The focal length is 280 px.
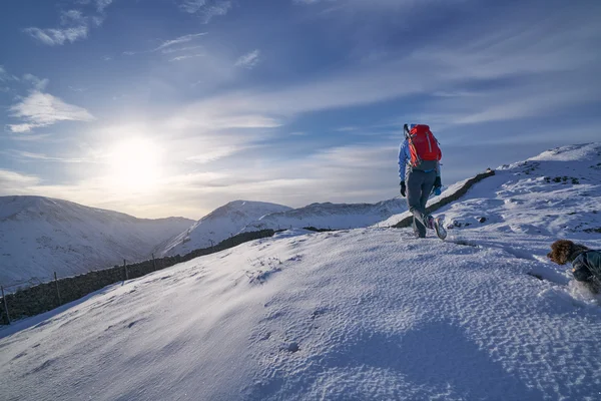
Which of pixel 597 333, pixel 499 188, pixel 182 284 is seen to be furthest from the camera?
pixel 499 188

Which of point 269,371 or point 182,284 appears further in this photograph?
point 182,284

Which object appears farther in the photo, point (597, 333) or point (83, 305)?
point (83, 305)

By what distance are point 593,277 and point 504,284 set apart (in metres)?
0.67

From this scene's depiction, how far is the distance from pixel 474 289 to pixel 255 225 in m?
72.5

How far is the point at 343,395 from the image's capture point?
1878mm

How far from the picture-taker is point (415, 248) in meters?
4.57

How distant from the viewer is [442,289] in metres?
3.00

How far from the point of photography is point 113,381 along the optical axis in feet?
10.3

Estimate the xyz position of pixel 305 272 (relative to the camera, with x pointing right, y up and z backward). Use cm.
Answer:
(7, -112, -443)

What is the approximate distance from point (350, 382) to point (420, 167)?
412 centimetres

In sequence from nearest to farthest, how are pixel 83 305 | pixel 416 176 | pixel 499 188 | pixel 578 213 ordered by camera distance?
pixel 416 176, pixel 83 305, pixel 578 213, pixel 499 188

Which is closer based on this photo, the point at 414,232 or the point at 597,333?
the point at 597,333

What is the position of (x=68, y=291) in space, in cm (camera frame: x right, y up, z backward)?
(-1407, -550, -1717)

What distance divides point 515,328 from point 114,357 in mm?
4579

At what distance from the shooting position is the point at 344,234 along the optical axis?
24.3 feet

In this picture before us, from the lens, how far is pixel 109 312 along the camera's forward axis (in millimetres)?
6539

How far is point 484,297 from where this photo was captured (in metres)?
2.73

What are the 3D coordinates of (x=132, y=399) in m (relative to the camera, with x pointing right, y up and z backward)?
(-1.55, -1.84, -2.61)

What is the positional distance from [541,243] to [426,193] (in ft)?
6.51

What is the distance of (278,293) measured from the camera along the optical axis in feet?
12.3

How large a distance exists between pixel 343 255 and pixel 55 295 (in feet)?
64.5

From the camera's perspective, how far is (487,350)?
6.78ft
